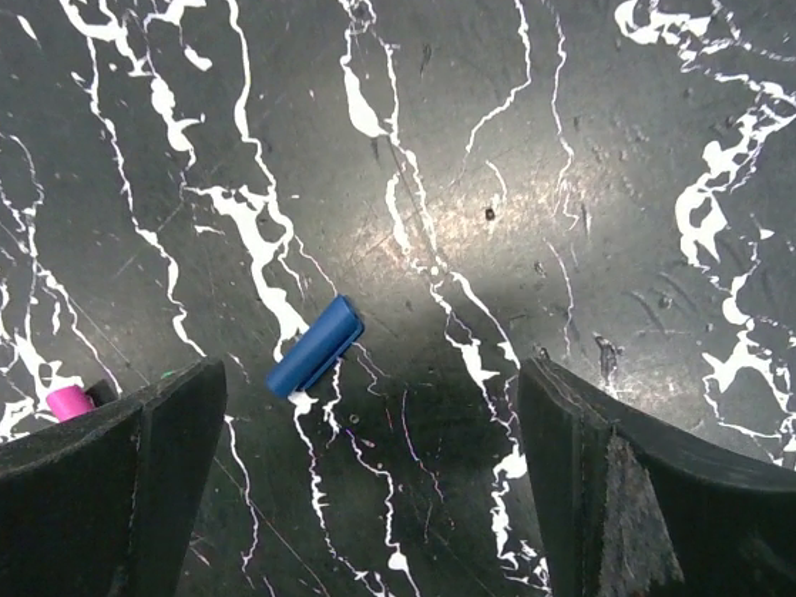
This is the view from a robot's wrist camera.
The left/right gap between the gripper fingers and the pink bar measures 11 cm left.
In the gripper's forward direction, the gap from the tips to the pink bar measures 2 cm.
